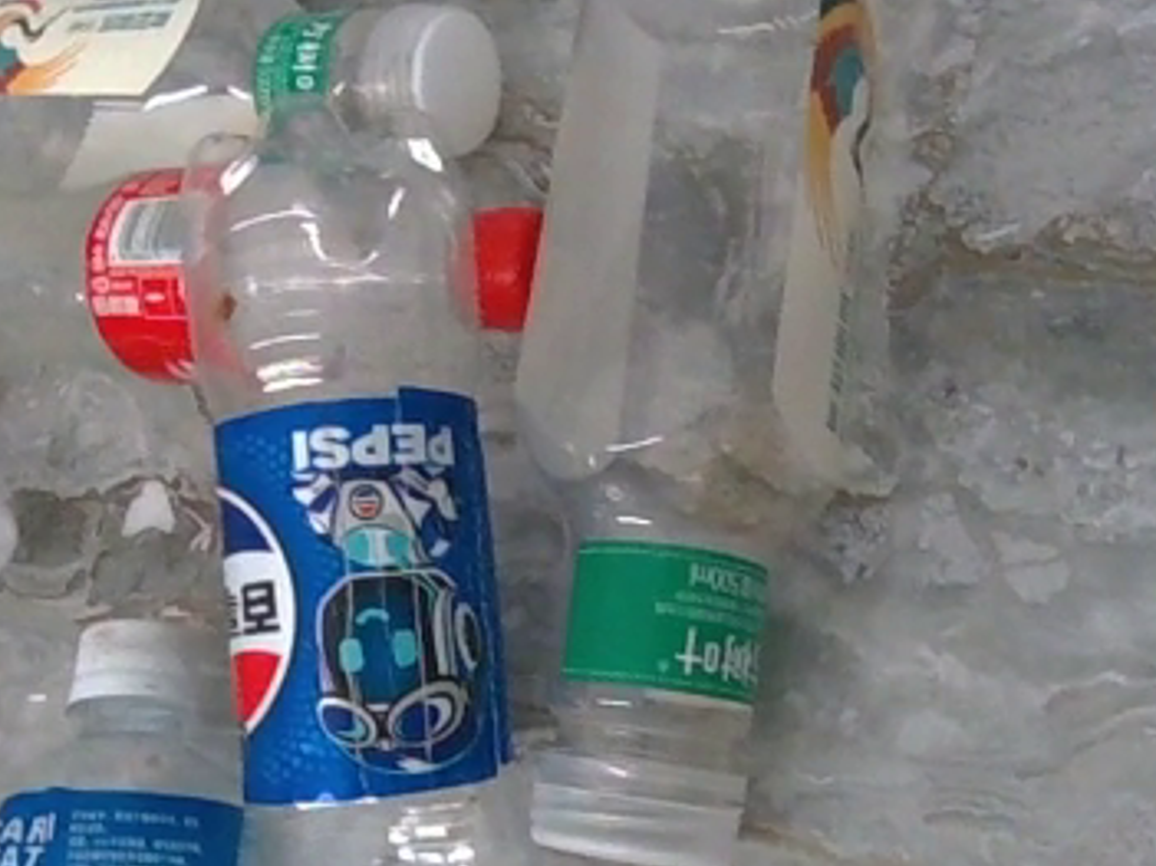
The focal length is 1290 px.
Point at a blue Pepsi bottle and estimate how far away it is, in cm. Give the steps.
Pixel: (334, 278)
Edges: (235, 683), (500, 660)
Apparent size = √((500 - 235)² + (683 - 660)²) = 266 px
Physical size ≈ 5.2 cm
Depth = focal length · physical size / apparent size = 1290 · 5.2 / 266 = 25.2 cm
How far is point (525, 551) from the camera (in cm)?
31.6
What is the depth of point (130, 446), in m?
0.407
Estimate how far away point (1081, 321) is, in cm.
26.4
